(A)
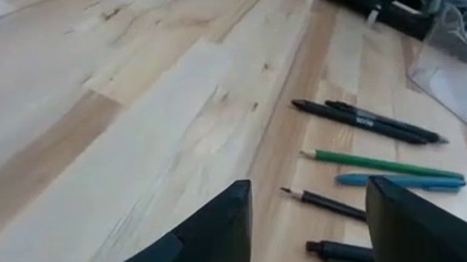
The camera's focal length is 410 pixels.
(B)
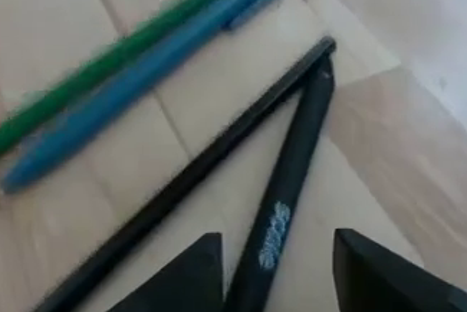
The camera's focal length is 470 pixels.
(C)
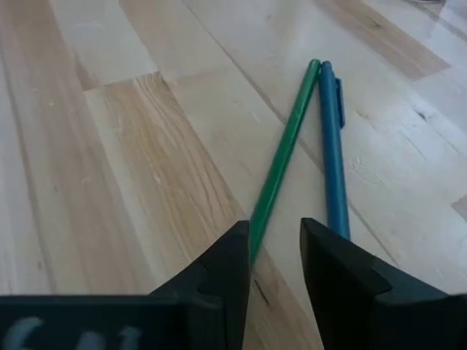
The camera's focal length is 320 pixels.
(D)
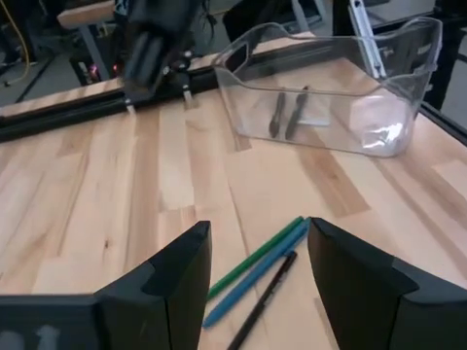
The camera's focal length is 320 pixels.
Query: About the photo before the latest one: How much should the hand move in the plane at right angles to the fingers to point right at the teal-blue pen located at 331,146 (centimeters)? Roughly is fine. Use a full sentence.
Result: Along its own axes, the gripper should go toward the teal-blue pen located at 331,146 by 3 cm right and 2 cm up.
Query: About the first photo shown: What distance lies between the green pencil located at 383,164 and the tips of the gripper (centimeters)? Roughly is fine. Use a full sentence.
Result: From the fingertips, the distance to the green pencil located at 383,164 comes to 27 cm.
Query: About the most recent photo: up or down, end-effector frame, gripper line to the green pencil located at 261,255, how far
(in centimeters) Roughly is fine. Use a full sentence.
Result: In the gripper frame, the green pencil located at 261,255's up/down displacement from the approach line is 12 cm down.
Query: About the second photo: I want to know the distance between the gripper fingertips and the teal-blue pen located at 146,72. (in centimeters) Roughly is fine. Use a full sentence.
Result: The distance separating the teal-blue pen located at 146,72 from the fingertips is 8 cm.
